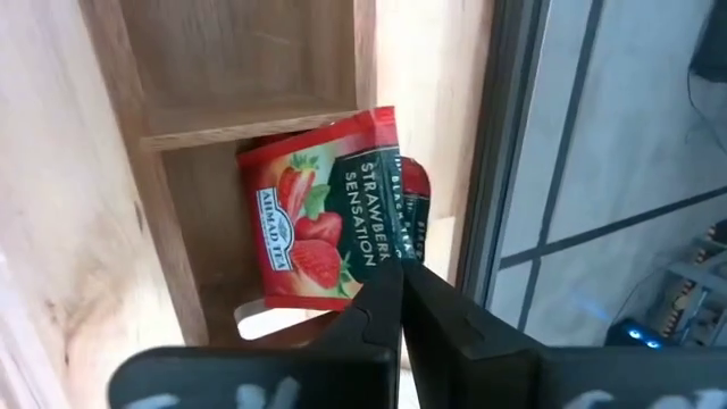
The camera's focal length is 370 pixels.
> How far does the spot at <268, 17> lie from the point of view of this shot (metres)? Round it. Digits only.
0.15
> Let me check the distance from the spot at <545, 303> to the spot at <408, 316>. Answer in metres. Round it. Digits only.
2.28
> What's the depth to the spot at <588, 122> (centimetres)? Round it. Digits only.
164
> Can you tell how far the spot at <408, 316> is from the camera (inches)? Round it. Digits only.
3
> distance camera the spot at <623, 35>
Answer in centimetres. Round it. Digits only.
153
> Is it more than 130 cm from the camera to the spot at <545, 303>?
yes
